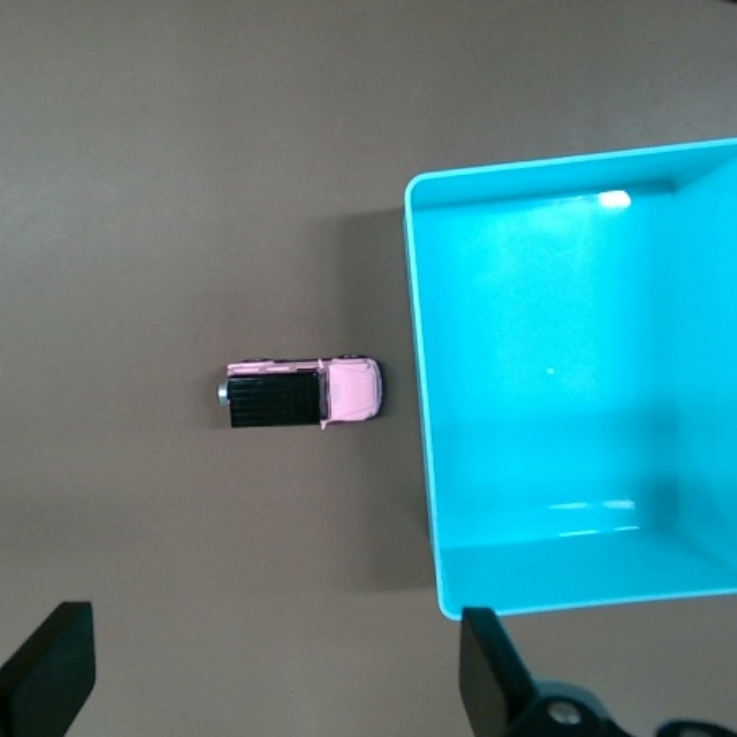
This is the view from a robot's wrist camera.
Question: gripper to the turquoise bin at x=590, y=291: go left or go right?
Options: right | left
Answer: right

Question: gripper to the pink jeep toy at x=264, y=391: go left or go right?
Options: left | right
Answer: left

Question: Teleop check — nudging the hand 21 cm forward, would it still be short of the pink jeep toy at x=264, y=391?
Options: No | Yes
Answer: Yes

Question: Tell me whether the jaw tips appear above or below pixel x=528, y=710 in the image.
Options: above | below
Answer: above

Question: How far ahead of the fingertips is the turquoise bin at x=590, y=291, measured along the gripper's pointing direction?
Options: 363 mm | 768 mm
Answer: 363 mm

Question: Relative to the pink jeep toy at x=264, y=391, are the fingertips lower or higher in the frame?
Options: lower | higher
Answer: lower

